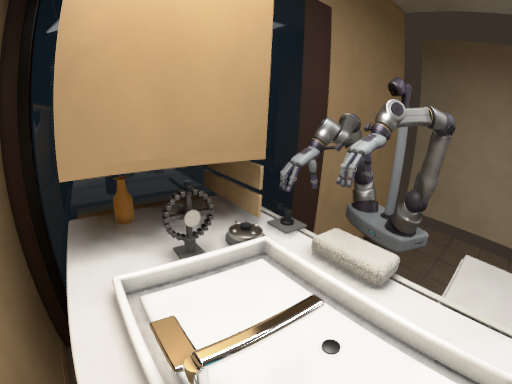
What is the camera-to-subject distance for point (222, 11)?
25.37 inches

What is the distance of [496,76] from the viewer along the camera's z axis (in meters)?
2.237

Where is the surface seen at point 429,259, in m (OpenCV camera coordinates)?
(1.861, 0.724, 2.310)

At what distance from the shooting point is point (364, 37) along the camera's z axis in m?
1.950

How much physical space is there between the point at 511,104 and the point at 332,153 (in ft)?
9.613

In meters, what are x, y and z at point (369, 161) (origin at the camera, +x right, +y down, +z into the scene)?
(0.348, -0.093, 0.745)

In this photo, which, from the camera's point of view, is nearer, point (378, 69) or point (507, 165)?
point (378, 69)

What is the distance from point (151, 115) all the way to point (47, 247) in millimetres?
812

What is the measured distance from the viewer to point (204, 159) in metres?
0.760

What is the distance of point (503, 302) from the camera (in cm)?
47.7

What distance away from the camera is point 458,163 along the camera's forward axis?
2995mm

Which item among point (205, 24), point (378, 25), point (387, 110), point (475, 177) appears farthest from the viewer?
point (475, 177)

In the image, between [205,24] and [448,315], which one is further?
[205,24]

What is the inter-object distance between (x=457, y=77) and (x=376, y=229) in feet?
11.080

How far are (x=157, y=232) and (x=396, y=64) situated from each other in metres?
2.929

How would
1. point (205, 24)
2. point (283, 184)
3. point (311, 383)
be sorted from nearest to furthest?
point (311, 383), point (205, 24), point (283, 184)

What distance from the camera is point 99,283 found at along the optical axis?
0.556 meters

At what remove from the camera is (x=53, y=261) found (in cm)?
89.7

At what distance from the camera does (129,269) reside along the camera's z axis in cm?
63.4

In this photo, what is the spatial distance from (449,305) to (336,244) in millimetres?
376

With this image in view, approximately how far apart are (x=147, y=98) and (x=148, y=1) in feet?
0.893

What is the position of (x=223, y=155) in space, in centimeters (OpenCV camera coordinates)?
(-10.0, -11.2, 79.6)

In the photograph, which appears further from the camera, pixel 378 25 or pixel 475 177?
pixel 475 177
